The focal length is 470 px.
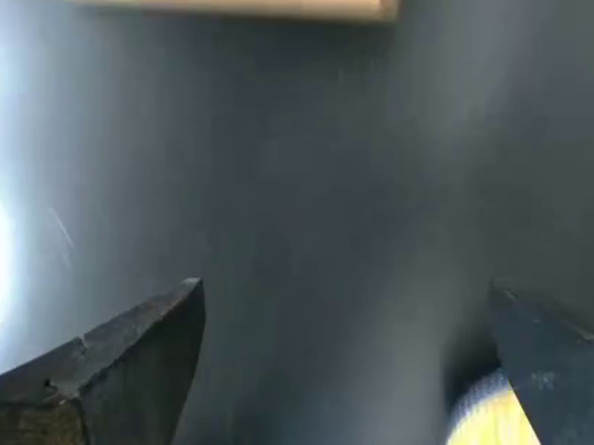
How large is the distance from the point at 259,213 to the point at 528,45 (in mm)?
195

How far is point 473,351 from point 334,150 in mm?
156

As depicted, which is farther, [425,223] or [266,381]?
[266,381]

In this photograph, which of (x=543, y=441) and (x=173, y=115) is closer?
(x=543, y=441)

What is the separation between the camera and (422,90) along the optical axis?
0.926 ft

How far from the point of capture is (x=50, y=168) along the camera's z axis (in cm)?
35.4

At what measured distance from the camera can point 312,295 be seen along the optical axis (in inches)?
12.39

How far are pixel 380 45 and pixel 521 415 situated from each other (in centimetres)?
23.2

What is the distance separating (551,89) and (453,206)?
0.09 metres

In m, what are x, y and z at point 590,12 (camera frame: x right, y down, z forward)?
(0.165, -0.118, 0.254)

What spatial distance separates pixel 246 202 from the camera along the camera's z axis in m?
0.32

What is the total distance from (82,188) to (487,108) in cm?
28.9

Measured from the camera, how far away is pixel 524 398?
92 mm

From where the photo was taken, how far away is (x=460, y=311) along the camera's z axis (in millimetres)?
291

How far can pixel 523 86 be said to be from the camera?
0.875 ft

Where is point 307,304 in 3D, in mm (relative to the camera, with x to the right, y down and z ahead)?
(7, 55, 317)

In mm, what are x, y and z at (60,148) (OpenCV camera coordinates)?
(-178, -56, 350)

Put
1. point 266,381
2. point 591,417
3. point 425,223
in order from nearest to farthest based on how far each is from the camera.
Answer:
point 591,417 < point 425,223 < point 266,381

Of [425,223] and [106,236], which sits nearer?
[425,223]

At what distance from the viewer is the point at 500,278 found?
0.28 metres

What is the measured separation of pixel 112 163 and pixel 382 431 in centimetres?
26.9

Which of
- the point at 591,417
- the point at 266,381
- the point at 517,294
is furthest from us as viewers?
the point at 266,381

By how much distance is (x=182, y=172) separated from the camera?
0.33m
